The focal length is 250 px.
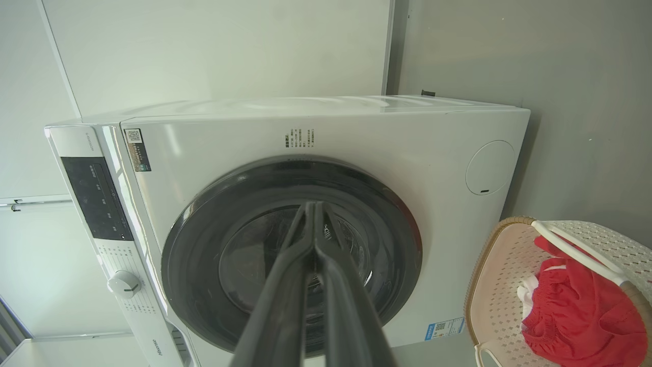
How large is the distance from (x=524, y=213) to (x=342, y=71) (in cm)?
76.4

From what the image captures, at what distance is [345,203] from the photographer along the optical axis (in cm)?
46.1

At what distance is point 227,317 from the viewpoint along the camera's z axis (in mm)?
525

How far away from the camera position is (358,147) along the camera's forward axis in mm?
432

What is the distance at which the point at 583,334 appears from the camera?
0.346 m

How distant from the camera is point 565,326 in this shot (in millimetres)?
375

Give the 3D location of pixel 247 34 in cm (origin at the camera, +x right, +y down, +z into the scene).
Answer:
(-27.7, -58.4, 85.5)

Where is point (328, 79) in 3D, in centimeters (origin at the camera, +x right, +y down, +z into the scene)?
(0.2, -47.4, 95.4)

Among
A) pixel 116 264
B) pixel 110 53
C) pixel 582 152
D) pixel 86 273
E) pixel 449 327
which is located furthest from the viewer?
pixel 86 273

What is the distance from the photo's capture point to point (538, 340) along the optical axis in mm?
428

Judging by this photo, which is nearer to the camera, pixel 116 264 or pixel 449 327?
pixel 116 264

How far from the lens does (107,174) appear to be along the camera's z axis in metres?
0.428

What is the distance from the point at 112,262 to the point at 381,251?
1.819 ft

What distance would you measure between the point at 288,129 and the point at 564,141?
1.563ft

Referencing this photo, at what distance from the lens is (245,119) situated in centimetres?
39.1

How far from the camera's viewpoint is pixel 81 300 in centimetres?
146.5

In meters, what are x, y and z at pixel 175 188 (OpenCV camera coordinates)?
(-0.251, -0.025, 0.414)

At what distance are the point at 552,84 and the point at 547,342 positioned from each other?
1.480 ft

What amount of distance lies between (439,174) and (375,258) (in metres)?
0.208

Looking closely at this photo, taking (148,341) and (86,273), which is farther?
(86,273)

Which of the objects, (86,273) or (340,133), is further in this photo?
(86,273)

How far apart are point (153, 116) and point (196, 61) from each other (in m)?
0.609

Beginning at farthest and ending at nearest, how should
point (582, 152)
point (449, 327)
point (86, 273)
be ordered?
point (86, 273), point (449, 327), point (582, 152)
